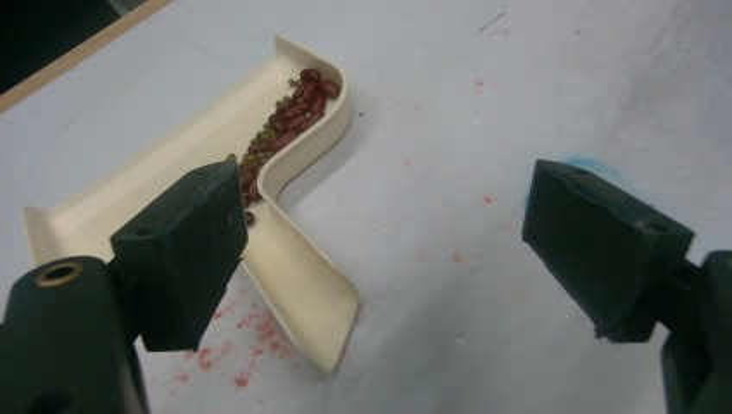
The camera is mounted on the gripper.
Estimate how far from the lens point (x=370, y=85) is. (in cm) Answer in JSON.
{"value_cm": 21.6}
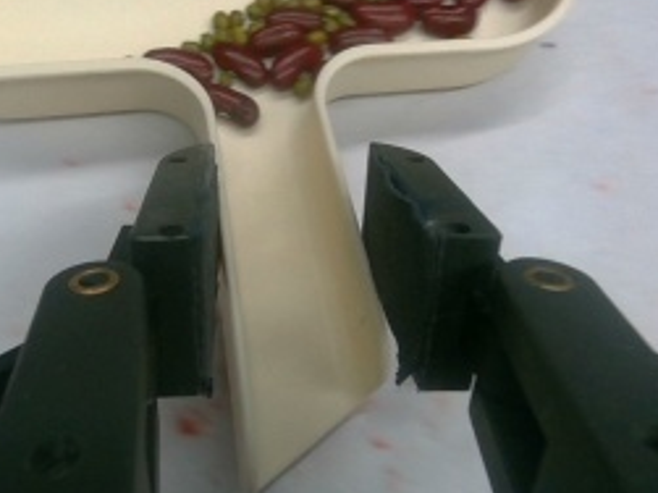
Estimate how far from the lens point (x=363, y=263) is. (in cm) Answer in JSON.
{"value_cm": 11.3}
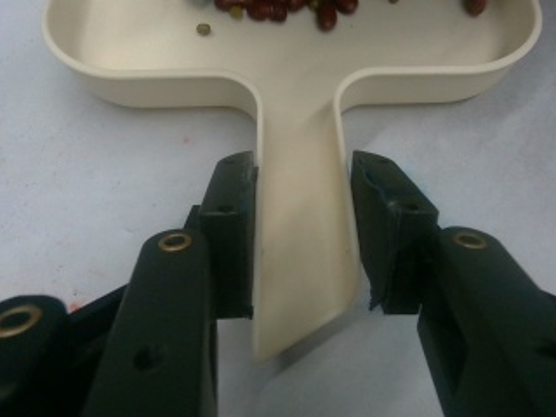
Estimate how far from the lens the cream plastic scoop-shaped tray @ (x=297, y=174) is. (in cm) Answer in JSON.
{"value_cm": 11.7}
